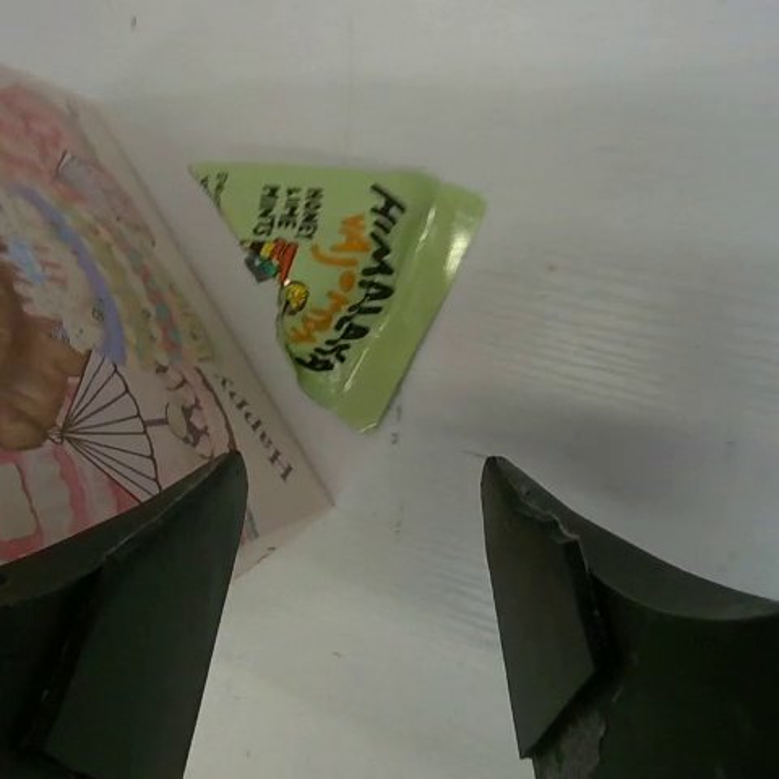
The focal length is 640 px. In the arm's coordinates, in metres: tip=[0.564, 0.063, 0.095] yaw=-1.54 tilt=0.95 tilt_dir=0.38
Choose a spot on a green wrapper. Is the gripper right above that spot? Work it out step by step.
Green wrapper: pixel (359, 250)
Spot straight below the gripper: (464, 444)
Error right in the picture ≈ -0.028 m
Error up in the picture ≈ 0.063 m
Picture right, in the arm's axes = (cos(yaw), sin(yaw)) = (cos(-1.54), sin(-1.54)) = (0.031, -1.000)
Picture up, in the arm's axes = (-sin(yaw), cos(yaw)) = (1.000, 0.031)
Move = error right × picture right + error up × picture up = -0.028 × (0.031, -1.000) + 0.063 × (1.000, 0.031) = (0.062, 0.030) m
Goal = tip + move = (0.564, 0.063) + (0.062, 0.030) = (0.626, 0.093) m
Length of the move = √(0.062² + 0.030²) = 0.069 m
Lined up (within 0.02 m)? 0.069 ≥ 0.02, so no
